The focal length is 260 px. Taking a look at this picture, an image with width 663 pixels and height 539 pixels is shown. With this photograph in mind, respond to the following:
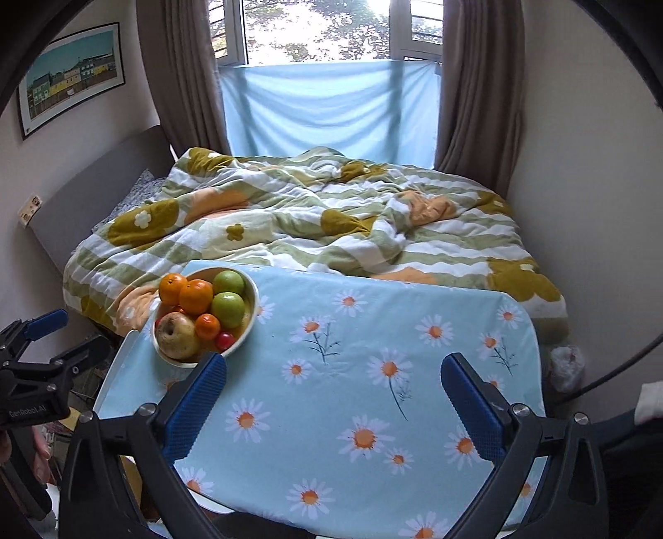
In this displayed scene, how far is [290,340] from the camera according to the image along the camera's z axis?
0.37 meters

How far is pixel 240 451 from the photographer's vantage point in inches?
10.13

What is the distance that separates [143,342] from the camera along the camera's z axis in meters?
0.36

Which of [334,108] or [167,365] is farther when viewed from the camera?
[334,108]

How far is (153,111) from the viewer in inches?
42.92

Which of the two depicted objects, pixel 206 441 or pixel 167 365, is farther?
pixel 167 365

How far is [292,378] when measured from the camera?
330 mm

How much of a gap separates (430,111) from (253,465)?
165.5 cm

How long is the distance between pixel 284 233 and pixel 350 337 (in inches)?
21.92

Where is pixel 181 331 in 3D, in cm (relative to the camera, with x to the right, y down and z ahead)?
(-21.1, 6.7, 30.7)

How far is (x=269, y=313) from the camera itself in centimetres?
40.5

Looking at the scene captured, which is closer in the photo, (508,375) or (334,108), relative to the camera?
(508,375)

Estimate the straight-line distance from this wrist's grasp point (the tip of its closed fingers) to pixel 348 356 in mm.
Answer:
232

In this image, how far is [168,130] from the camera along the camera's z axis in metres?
1.18

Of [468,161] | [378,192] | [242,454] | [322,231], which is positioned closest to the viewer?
[242,454]

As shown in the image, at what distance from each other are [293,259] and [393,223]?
336 mm

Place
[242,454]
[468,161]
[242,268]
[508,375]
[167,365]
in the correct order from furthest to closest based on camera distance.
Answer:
[468,161] > [242,268] > [167,365] > [508,375] > [242,454]

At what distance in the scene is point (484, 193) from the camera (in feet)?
3.22

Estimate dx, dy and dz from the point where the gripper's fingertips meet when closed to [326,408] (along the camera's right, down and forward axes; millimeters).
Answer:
(-9, 124, 171)

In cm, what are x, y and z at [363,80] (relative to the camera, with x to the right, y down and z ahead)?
(17.6, -113.5, 107.9)

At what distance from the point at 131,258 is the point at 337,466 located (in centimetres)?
96.1

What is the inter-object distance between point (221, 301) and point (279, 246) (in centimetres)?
45.2

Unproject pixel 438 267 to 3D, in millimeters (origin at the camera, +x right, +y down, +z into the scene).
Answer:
(301, -46, 677)

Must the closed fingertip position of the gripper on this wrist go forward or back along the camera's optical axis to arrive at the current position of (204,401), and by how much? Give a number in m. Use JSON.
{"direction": "back", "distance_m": 0.042}

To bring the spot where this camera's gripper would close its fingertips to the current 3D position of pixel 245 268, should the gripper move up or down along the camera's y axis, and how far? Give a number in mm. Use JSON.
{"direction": "up", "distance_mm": 66}

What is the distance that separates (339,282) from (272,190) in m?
0.69

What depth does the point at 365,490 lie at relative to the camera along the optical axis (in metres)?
0.22
